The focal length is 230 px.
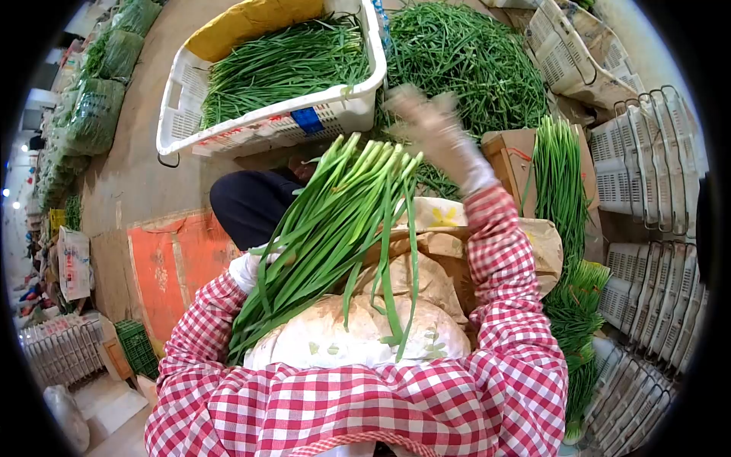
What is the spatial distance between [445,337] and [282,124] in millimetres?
594

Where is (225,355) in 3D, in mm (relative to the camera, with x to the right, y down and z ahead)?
(-202, 189, 274)

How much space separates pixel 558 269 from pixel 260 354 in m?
0.507

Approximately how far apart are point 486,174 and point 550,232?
1.064 feet

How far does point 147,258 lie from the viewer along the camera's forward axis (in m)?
0.937

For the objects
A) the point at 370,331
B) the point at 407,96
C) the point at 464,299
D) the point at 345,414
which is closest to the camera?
the point at 345,414

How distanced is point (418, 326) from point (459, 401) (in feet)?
0.334

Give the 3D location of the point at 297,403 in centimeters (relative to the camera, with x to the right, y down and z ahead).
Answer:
(-4.0, 11.2, 11.7)

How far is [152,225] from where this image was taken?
2.987 feet

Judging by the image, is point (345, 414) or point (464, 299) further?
point (464, 299)

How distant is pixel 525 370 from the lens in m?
0.130

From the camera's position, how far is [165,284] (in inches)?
36.23

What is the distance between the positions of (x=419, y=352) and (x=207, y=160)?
41.88 inches

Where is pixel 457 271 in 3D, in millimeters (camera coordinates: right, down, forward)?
(178, 73, 393)

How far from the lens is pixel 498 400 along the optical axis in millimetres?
112

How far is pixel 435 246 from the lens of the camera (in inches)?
14.26

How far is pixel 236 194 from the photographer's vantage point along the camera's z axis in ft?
1.184

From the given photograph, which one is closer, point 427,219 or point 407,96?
point 407,96

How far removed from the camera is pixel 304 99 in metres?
0.417

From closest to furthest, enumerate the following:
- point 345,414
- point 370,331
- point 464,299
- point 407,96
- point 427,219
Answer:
point 345,414
point 370,331
point 407,96
point 464,299
point 427,219

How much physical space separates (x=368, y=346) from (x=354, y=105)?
0.513 metres

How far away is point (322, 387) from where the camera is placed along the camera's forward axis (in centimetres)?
13.1
